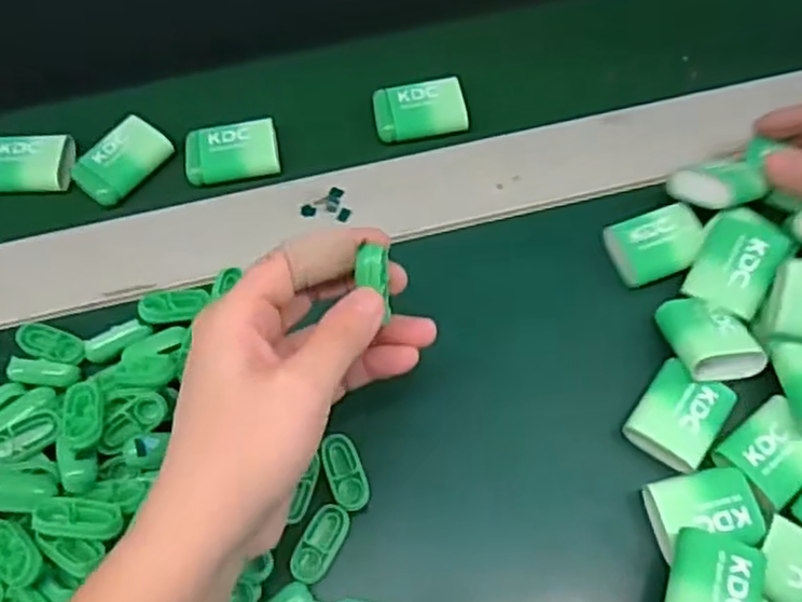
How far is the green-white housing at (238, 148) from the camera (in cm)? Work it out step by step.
Opposite edges: (184, 162), (278, 146)
Physical span ≈ 5.3 cm
Apparent span = √((278 − 184)² + (162 − 146)²) = 95 px
Focal length ≈ 770 px
Distance from the camera = focal length × physical span / apparent span = 770 × 5.3 / 95 = 43.0 cm
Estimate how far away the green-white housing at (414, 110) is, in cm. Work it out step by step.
Opposite edges: (374, 118), (465, 102)
Physical span ≈ 5.3 cm
Apparent span = √((465 − 374)² + (118 − 102)²) = 92 px
Distance from the camera = focal length × physical span / apparent span = 770 × 5.3 / 92 = 44.4 cm
